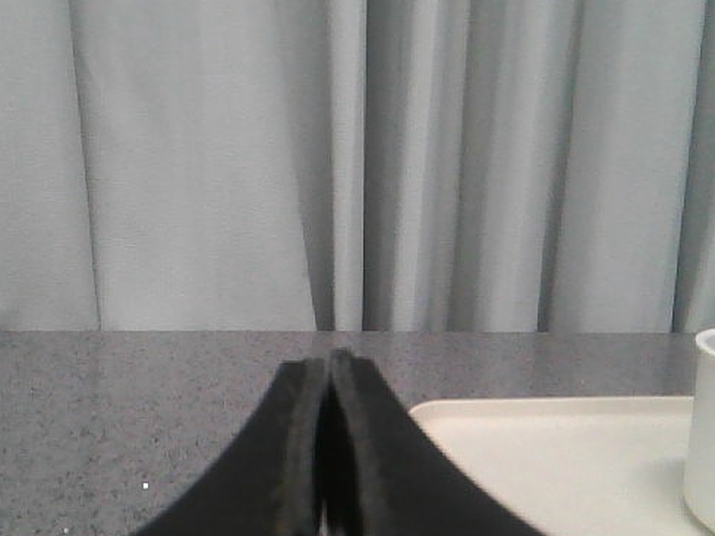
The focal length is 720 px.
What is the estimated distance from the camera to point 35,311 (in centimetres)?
60.6

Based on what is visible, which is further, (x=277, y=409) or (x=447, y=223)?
(x=447, y=223)

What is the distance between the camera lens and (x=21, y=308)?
60.2cm

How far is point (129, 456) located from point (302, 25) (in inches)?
15.56

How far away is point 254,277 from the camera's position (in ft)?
2.086

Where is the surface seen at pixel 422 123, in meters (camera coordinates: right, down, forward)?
(0.059, -0.131, 0.651)

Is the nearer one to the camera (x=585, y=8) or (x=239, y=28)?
(x=239, y=28)

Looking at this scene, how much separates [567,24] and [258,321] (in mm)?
394

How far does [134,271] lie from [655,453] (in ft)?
1.406

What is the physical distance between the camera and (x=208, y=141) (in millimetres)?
603

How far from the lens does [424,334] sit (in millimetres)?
662

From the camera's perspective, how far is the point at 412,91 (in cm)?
65.0

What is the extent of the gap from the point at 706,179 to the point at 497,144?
21.5 centimetres

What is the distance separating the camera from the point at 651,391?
54.8 centimetres

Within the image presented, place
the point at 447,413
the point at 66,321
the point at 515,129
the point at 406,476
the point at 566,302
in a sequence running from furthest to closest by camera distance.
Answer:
the point at 566,302
the point at 515,129
the point at 66,321
the point at 447,413
the point at 406,476

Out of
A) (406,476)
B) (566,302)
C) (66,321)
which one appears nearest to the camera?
(406,476)

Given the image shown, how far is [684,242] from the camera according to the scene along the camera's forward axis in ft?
2.416

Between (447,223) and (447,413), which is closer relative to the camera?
(447,413)

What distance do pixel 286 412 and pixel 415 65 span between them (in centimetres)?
58.4

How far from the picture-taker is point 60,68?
565mm

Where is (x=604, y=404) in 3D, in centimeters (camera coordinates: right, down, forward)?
(16.1, 8.9, 48.6)

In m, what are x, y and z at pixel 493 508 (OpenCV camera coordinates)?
(0.014, 0.025, 0.076)

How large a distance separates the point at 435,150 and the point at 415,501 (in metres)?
0.607
